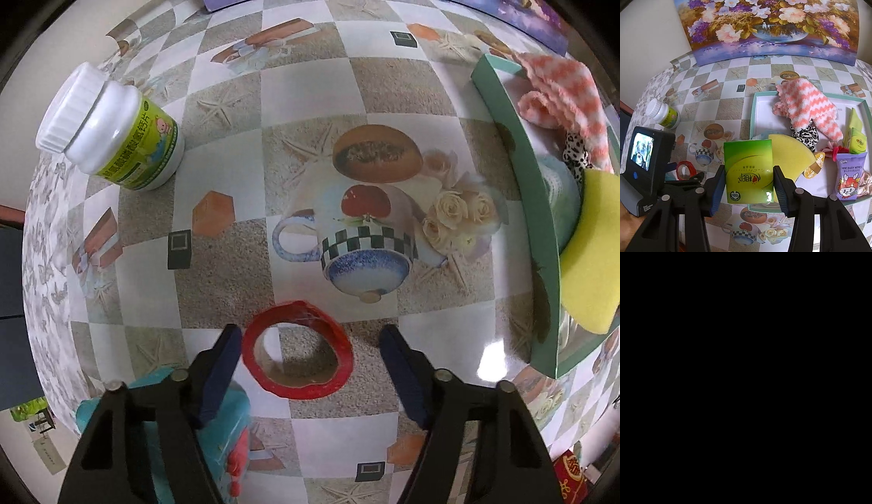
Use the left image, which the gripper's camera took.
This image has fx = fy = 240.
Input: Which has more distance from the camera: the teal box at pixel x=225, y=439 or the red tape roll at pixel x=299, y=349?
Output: The red tape roll
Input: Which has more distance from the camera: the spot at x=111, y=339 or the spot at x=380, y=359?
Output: The spot at x=111, y=339
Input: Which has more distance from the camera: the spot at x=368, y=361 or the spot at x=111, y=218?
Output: The spot at x=111, y=218
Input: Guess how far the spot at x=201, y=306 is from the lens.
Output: ~13.4 centimetres
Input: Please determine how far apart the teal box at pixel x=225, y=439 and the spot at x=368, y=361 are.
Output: ~8.6 centimetres
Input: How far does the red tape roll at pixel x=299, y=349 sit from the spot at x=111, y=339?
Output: ~16.7 centimetres
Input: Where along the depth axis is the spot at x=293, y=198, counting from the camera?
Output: ~12.7 centimetres
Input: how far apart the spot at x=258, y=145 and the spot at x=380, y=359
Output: ~14.5 centimetres
